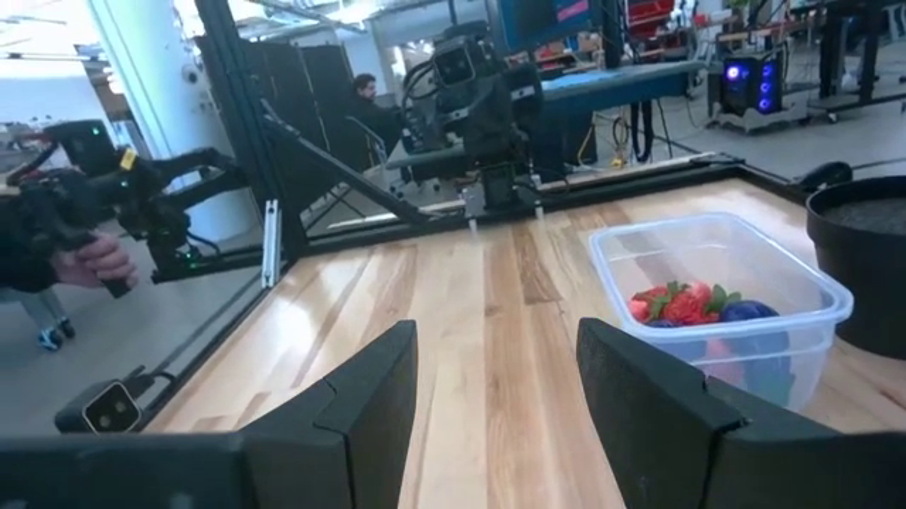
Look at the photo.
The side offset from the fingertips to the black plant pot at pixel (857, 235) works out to 246mm to the right.
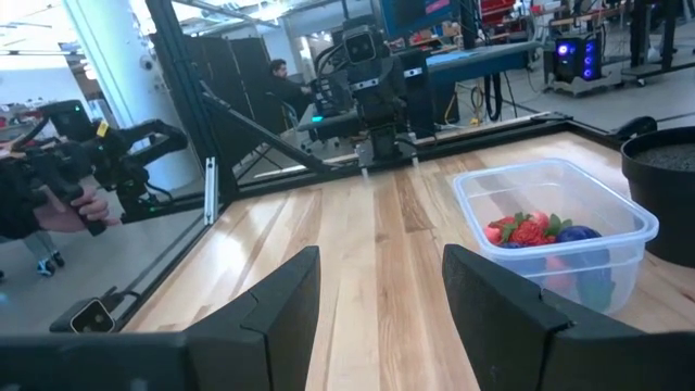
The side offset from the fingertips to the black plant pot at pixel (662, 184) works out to 251mm to the right.
